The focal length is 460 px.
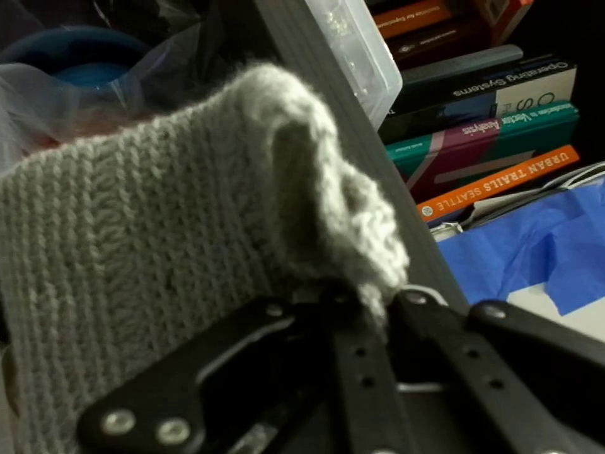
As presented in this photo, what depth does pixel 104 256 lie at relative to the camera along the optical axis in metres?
0.142

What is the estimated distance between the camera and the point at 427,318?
119 millimetres

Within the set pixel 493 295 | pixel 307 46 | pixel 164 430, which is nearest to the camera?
pixel 164 430

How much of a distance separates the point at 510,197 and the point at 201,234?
0.233 metres

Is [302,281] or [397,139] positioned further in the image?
[397,139]

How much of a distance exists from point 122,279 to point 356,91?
0.460 ft

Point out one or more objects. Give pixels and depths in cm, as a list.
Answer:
- grey towel [142, 252]: 14.3 cm
- blue-taped box [570, 245]: 28.3 cm

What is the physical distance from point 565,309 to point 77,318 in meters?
0.255

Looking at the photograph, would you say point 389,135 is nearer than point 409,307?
No

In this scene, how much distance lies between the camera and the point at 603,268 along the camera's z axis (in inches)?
11.01

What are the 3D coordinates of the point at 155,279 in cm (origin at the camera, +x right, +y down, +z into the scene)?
(-4.7, 1.7, 14.4)

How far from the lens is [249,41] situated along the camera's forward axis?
272mm

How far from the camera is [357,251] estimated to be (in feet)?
0.401

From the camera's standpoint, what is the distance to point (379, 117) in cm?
24.3

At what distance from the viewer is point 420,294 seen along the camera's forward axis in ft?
0.434

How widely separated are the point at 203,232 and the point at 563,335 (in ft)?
0.327

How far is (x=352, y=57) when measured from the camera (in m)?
0.225

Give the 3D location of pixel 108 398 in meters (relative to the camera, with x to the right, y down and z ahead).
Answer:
(-0.037, 0.033, 0.086)
